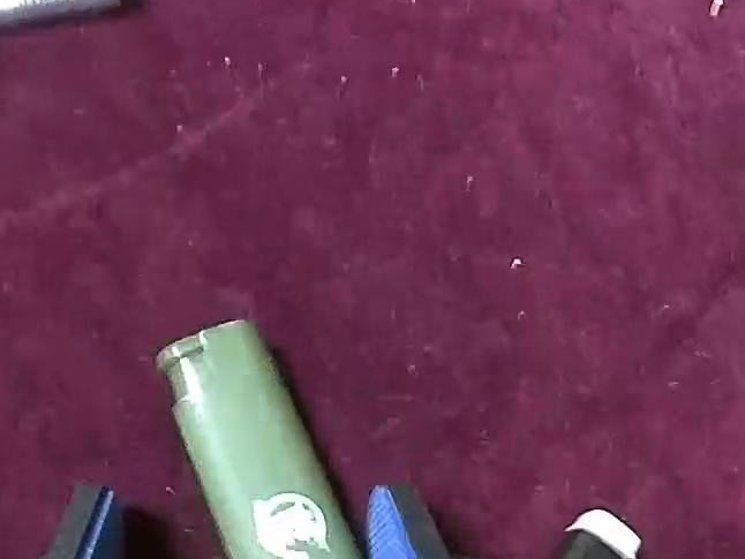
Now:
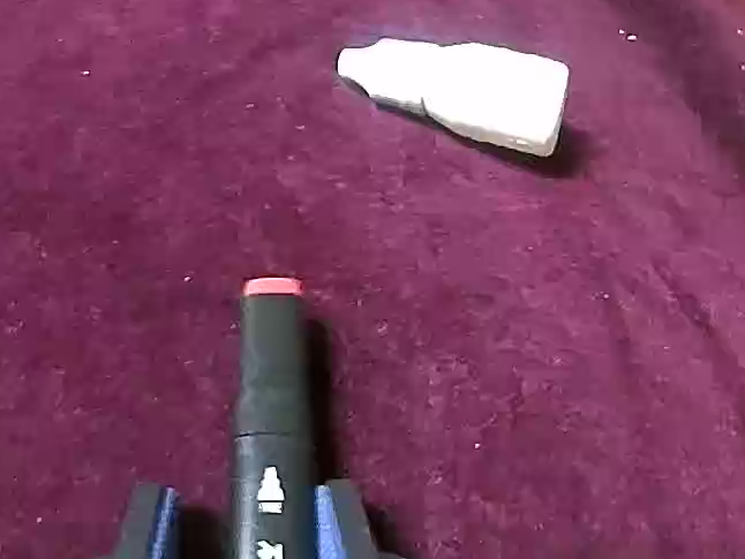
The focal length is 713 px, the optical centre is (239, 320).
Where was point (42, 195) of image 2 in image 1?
[480, 499]
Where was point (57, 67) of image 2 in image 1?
[473, 237]
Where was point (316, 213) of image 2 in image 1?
out of view
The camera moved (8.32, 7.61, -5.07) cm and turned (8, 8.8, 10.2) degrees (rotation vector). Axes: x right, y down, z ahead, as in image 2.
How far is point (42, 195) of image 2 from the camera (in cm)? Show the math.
Match in image 1: (480, 499)
Lens distortion: too large to triangulate
Estimated depth ≈ 17.6 cm
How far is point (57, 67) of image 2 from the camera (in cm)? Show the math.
Match in image 1: (473, 237)
Lens distortion: too large to triangulate
Estimated depth ≈ 20.9 cm
